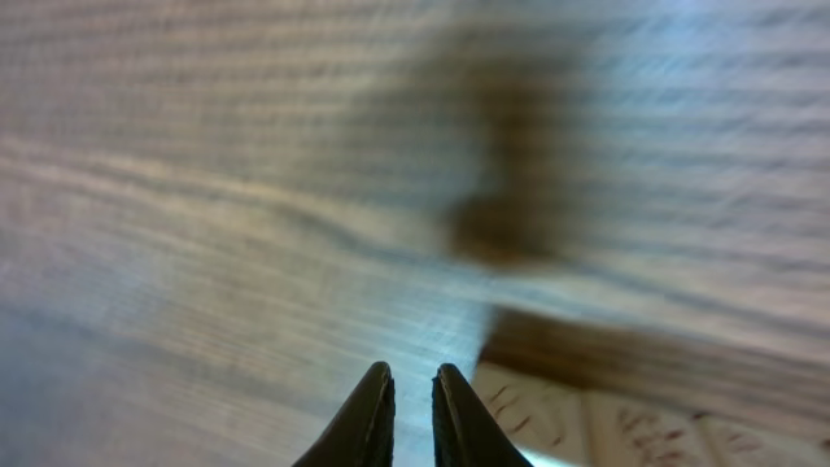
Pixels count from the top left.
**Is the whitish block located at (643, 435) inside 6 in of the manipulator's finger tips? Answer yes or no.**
yes

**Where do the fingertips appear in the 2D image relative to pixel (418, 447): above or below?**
above

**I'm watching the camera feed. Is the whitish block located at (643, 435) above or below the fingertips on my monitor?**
below

